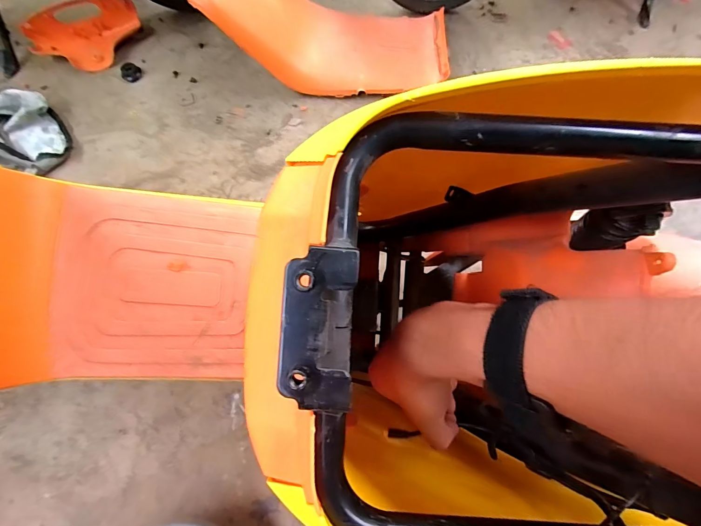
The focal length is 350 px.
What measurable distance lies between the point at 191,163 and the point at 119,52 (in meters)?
0.47

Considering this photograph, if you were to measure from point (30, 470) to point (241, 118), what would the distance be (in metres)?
0.86

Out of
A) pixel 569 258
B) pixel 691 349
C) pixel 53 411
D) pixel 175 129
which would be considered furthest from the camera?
pixel 175 129

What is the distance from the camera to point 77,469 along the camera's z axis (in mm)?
635

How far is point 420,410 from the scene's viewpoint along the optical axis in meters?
0.26

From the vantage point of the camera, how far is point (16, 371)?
629 mm

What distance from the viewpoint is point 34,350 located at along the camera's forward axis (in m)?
0.64

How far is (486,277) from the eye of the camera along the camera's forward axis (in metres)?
0.44

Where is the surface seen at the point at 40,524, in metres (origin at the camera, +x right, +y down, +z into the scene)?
(-0.536, 0.452, 0.607)

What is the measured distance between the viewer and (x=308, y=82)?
0.94 metres

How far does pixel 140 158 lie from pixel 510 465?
102.6 centimetres

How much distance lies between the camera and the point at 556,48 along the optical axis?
3.451ft

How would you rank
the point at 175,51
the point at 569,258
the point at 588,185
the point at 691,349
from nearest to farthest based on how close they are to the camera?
the point at 691,349, the point at 588,185, the point at 569,258, the point at 175,51

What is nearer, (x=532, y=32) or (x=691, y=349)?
(x=691, y=349)

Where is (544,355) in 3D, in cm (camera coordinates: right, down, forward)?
(8.8, 4.2, 16.0)

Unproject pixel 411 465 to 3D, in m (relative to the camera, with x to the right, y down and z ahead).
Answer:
(0.053, 0.175, 0.303)

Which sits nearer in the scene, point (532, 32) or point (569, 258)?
point (569, 258)

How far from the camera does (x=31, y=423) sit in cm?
63.2

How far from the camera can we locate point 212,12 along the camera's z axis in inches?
30.75

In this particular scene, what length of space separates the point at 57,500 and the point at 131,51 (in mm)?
1124

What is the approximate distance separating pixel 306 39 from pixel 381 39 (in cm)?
21.3

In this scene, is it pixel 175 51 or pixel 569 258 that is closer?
pixel 569 258

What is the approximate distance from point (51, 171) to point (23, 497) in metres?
0.69
